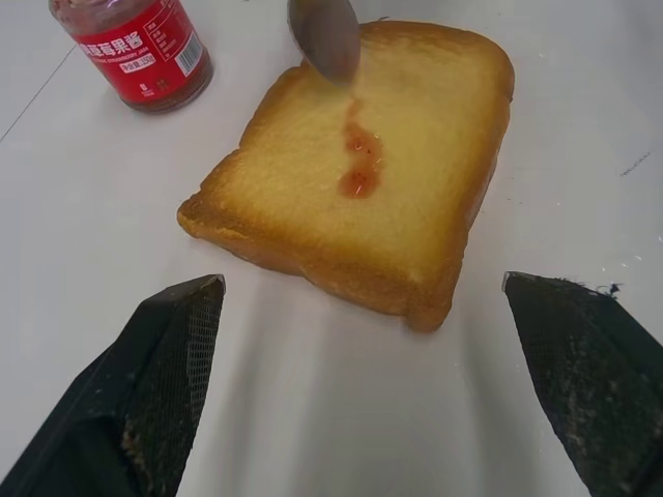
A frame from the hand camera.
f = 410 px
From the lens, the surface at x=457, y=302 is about 14cm away.
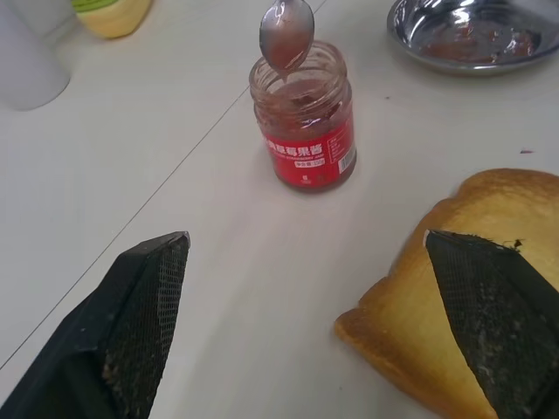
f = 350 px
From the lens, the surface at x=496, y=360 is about 7cm away.
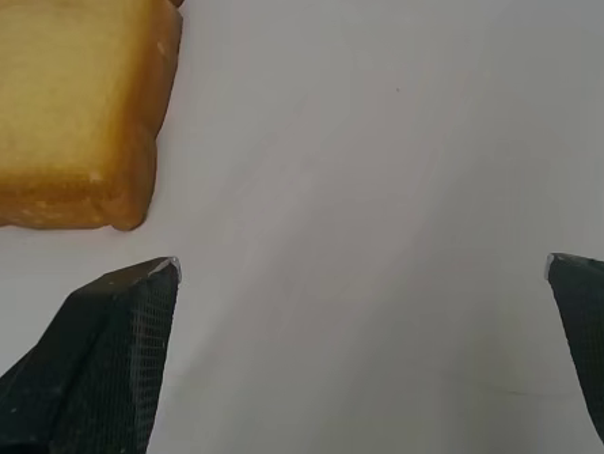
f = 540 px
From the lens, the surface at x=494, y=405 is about 13cm away.
